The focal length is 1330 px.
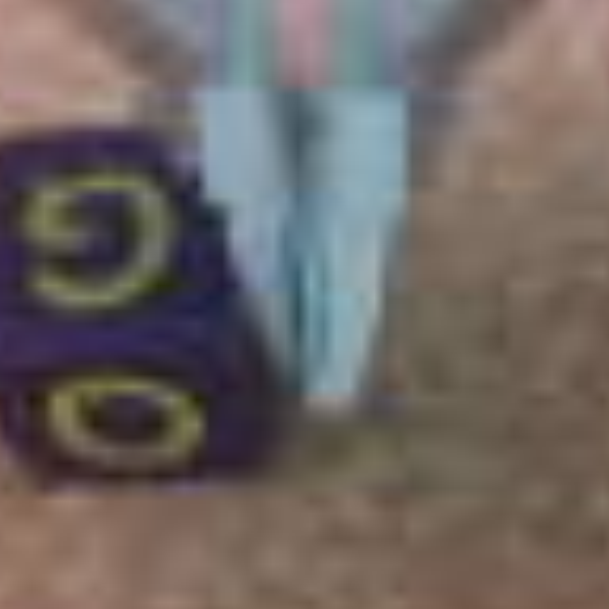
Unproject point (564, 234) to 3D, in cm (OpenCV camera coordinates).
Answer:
(4.0, -1.1, 20.5)

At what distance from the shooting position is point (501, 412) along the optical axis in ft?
0.619

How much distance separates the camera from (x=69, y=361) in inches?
9.13

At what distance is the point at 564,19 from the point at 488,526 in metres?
0.096

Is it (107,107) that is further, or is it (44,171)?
(44,171)

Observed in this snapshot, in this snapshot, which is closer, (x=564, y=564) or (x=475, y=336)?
(x=564, y=564)

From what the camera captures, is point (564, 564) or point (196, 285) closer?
point (564, 564)

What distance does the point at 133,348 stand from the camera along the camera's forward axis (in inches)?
9.05

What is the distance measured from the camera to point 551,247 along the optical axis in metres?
0.203

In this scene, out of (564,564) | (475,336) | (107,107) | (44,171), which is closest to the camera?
(564,564)

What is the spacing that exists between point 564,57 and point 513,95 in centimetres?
1.2

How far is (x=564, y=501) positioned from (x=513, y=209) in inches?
1.97

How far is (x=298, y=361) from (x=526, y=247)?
6.0cm

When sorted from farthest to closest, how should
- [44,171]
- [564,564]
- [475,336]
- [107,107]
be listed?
[44,171]
[107,107]
[475,336]
[564,564]

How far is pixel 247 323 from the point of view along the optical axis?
0.249m

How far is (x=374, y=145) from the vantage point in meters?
0.207

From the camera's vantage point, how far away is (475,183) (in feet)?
0.692

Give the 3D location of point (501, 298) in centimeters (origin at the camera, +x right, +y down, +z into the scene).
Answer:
(2.9, -0.1, 19.9)

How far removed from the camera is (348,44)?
0.209 metres

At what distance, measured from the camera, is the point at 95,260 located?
0.235m

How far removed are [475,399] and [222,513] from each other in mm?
39

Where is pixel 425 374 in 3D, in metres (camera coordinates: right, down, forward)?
(0.017, 0.010, 0.193)

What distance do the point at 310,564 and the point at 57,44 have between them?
10.6cm
